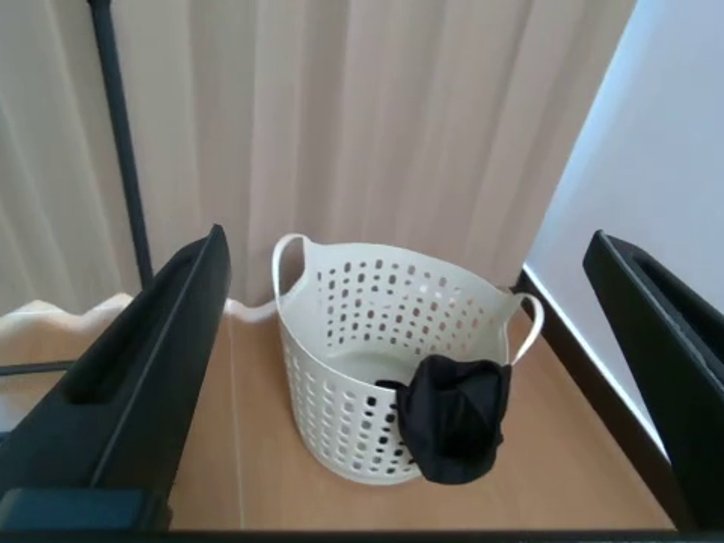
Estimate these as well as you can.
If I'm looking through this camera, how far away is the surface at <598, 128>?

The depth is 113 centimeters.

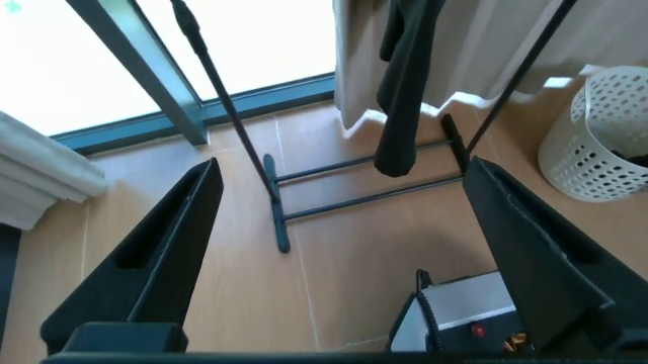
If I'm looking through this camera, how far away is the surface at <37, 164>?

The depth is 113 centimeters.

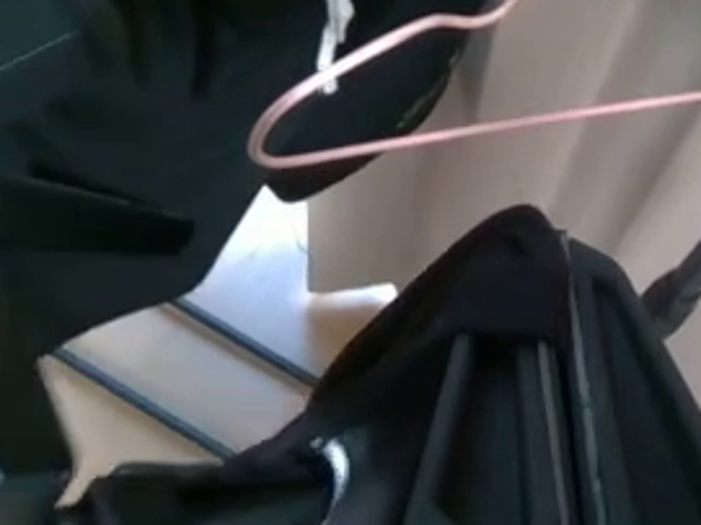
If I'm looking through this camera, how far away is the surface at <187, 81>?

The depth is 56 centimeters.

